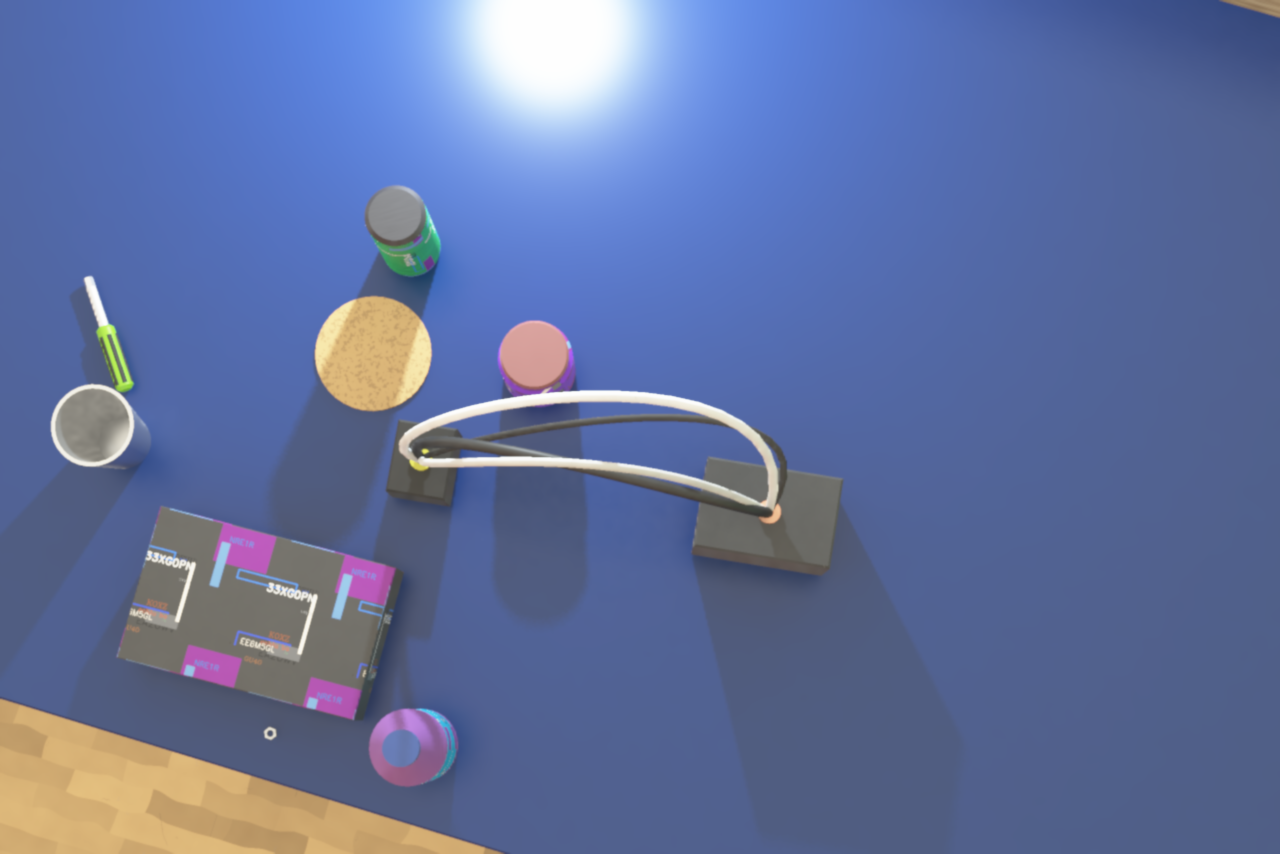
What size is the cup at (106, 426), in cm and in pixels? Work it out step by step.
Actual span: about 8.1 cm
Opposite edges: (52, 422), (148, 430)
Span in pixels = sqrt((148 - 52)^2 + (430 - 422)^2) = 96 px
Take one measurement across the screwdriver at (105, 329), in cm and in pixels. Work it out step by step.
Actual span: about 11.1 cm
Opposite edges: (88, 277), (125, 390)
Span in pixels = sqrt((125 - 88)^2 + (390 - 277)^2) = 119 px
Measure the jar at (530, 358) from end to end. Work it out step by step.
Actual span: about 6.4 cm
Opposite edges: (498, 362), (572, 354)
Span in pixels = sqrt((572 - 498)^2 + (362 - 354)^2) = 74 px
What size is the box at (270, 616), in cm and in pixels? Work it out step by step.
Actual span: about 21.8 cm
Opposite edges: (139, 581), (383, 646)
Span in pixels = sqrt((383 - 139)^2 + (646 - 581)^2) = 253 px
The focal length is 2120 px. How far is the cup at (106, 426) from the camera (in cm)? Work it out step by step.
Distance = focal length * actual span / span in pixels = 2120 * 8.1 / 96 = 178.9 cm
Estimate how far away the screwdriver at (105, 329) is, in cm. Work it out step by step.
Distance = focal length * actual span / span in pixels = 2120 * 11.1 / 119 = 197.7 cm
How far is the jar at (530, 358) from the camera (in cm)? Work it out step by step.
Distance = focal length * actual span / span in pixels = 2120 * 6.4 / 74 = 183.4 cm
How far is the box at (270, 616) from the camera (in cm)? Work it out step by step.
Distance = focal length * actual span / span in pixels = 2120 * 21.8 / 253 = 182.7 cm
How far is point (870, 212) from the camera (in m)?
1.943
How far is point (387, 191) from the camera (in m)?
1.809
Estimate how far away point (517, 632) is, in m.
1.892
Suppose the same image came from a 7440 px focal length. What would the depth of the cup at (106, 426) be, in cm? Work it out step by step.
Distance = focal length * actual span / span in pixels = 7440 * 8.1 / 96 = 627.8 cm
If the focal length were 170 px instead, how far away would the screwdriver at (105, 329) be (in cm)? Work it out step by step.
Distance = focal length * actual span / span in pixels = 170 * 11.1 / 119 = 15.9 cm
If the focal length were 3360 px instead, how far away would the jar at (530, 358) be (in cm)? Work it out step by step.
Distance = focal length * actual span / span in pixels = 3360 * 6.4 / 74 = 290.6 cm
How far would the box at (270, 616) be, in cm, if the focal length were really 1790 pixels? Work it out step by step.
Distance = focal length * actual span / span in pixels = 1790 * 21.8 / 253 = 154.2 cm
